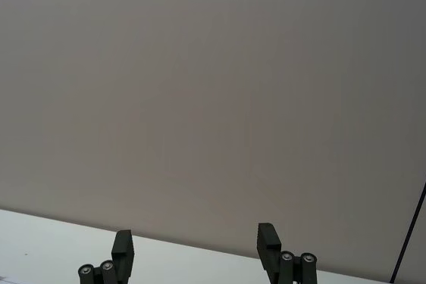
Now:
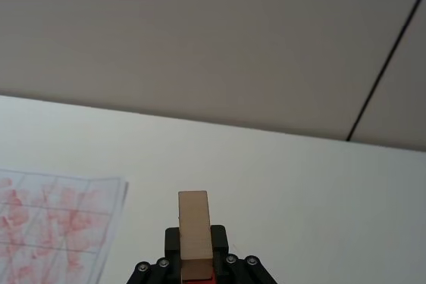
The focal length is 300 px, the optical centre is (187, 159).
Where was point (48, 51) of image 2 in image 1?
[132, 197]
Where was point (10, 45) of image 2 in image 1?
[103, 192]
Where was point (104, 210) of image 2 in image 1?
out of view
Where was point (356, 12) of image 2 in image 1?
[377, 182]
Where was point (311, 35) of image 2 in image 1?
[343, 196]
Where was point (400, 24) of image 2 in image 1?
[415, 192]
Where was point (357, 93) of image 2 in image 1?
[389, 241]
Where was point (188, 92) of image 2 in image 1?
[241, 233]
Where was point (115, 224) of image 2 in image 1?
out of view
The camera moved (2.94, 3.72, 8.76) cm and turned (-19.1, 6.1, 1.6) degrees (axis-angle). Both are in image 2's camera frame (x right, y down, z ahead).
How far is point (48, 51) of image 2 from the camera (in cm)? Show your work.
Same point in image 1: (132, 197)
Lens distortion: small
Corrected for the turn = (132, 197) rotated by (19.1, -6.1, -1.6) degrees = (97, 98)
Parallax in x = 97 − 48 = 49 px
Pixels from centre = 97 − 187 = -90 px
Depth = (focal length × move right − pixels from centre × move ahead) / parallax = (300 × 2.94 − (-90) × 8.76) / 49 = (882 − (-788.4)) / 49 = 1670.4 / 49 = 34.1 cm
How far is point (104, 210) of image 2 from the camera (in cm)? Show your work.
Same point in image 1: out of view, so can't triangulate
Estimated depth ≈ 26.6 cm
